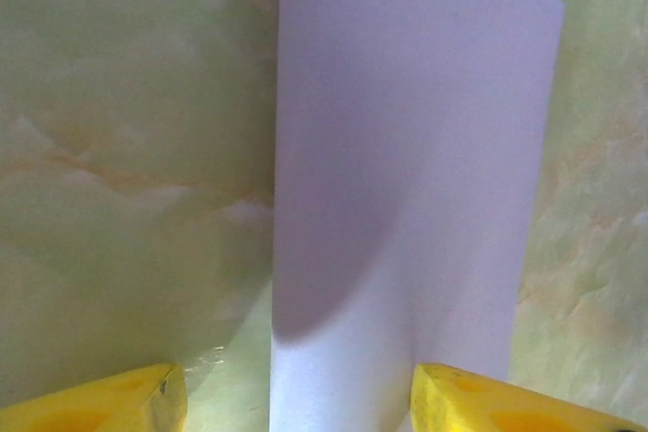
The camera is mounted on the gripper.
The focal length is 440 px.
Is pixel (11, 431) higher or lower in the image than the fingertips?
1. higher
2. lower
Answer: 2
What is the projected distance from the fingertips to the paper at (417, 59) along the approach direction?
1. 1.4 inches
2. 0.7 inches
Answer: 1
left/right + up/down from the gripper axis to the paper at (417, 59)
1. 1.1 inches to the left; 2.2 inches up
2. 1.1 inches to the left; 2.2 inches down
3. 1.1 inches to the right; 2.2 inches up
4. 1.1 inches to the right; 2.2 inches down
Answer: 3
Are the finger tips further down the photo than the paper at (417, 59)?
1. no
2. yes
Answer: 2
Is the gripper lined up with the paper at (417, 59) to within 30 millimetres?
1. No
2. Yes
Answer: 1
